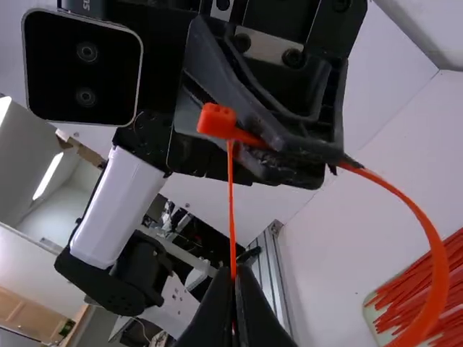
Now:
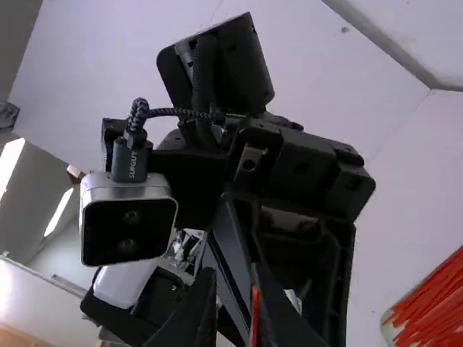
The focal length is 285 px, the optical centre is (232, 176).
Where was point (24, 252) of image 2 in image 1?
[14, 214]
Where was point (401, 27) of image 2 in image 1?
out of view
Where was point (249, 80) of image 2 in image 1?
moved
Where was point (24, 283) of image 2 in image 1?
[12, 244]
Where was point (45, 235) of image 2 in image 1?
[34, 198]
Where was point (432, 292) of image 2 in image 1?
[418, 277]
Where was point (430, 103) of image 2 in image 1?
[437, 83]
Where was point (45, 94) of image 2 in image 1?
hidden
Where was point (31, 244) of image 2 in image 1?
[19, 206]
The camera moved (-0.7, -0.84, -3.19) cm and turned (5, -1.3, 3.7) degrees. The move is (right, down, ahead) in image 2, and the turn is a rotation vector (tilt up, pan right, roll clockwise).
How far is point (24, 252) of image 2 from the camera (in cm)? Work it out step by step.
In image 1: (14, 214)
Lens distortion: small
With the camera's turn undone = (14, 214) rotated by (-5, 1.3, -3.7) degrees = (24, 253)
Parallax in y = 253 - 252 = 1 px, too small to triangulate
Estimated depth ~ 401.1 cm
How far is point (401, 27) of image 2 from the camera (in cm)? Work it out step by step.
In image 1: out of view, so can't triangulate
Estimated depth ~ 64.7 cm
